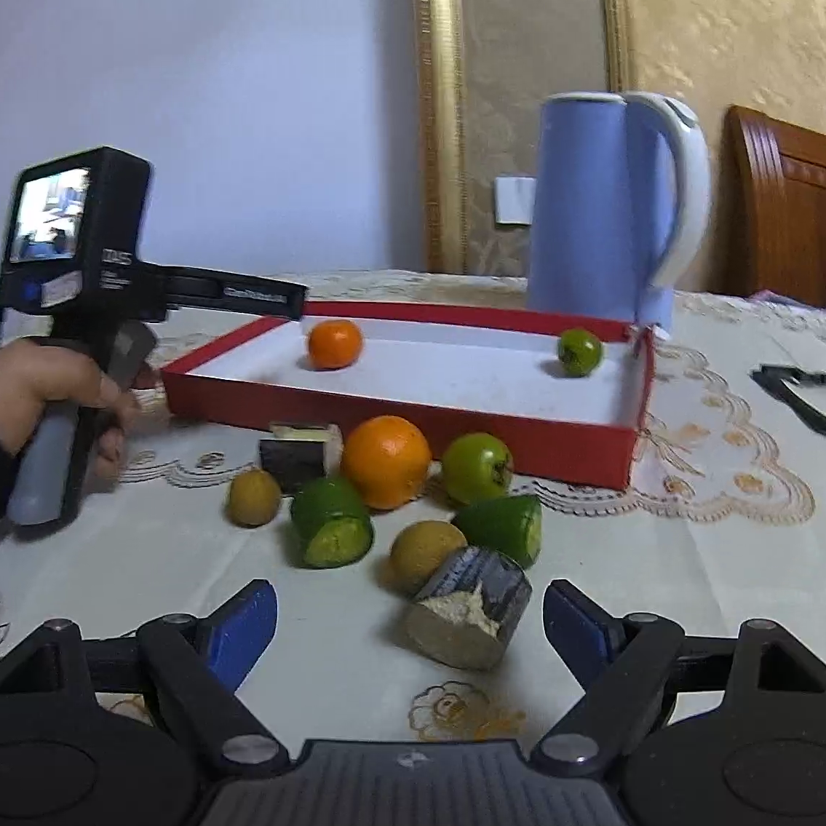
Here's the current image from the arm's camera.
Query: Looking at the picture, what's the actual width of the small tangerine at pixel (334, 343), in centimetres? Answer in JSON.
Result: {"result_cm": 4}
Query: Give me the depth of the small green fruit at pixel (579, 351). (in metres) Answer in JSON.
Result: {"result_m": 0.37}
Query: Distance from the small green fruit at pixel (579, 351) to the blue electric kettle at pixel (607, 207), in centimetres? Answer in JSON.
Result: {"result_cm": 15}
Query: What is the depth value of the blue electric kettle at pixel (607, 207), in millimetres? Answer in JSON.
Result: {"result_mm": 410}
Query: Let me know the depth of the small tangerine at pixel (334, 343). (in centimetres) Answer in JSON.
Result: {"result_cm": 41}
